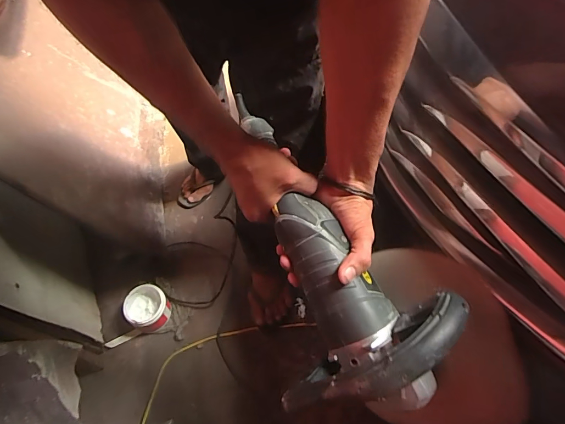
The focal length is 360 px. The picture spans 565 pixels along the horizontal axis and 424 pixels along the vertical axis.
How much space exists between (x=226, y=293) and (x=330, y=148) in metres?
0.650

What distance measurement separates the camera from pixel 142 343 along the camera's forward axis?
2.920 feet

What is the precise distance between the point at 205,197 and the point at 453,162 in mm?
842

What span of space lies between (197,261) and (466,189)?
30.62 inches

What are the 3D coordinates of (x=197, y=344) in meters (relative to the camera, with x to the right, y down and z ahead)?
(-0.212, 0.330, 0.891)

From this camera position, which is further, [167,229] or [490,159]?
[167,229]

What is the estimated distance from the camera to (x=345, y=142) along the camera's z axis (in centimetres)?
39.8

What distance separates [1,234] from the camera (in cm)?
66.9

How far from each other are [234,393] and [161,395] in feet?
0.538

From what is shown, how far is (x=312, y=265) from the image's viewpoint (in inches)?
15.61

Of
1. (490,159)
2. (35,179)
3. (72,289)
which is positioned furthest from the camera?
(72,289)

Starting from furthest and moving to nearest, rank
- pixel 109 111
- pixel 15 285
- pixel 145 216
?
pixel 109 111, pixel 145 216, pixel 15 285

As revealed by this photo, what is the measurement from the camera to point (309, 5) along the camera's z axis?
0.424m

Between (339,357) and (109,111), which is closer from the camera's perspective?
(339,357)

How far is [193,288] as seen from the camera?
0.982 meters

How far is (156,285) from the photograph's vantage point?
38.01 inches

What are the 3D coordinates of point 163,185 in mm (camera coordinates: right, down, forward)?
(-403, -88, 1200)

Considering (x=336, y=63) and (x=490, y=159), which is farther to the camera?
(x=490, y=159)

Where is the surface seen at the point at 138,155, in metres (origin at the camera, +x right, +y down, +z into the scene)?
(-0.475, -0.187, 1.164)

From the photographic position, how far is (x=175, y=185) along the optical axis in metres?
1.229

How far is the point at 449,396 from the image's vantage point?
1.283ft

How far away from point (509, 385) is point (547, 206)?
177 millimetres

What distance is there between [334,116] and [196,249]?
0.766m
